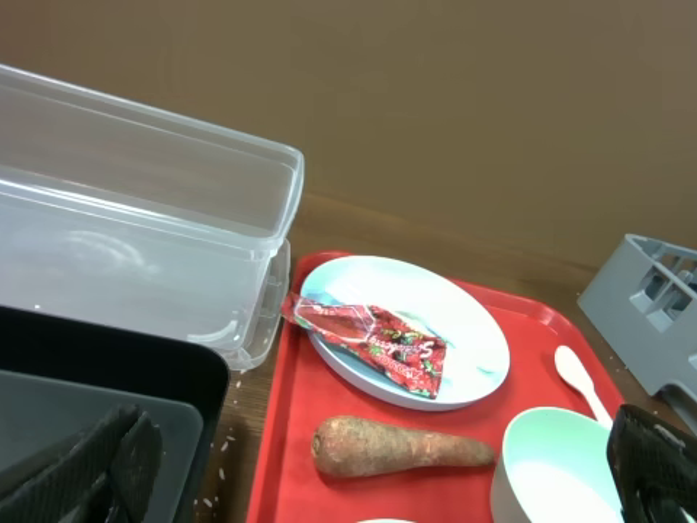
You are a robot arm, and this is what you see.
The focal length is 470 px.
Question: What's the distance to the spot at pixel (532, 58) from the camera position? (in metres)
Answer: 0.537 m.

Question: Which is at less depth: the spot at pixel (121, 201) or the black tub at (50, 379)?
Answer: the black tub at (50, 379)

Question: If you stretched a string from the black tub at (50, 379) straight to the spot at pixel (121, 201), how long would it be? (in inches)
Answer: Around 8.1 in, point to point.

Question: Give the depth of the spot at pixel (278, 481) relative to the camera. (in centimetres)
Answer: Roughly 26.4 cm from the viewpoint.

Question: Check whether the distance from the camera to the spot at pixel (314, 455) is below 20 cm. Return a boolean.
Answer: false

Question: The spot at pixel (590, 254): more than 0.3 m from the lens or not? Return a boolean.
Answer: true

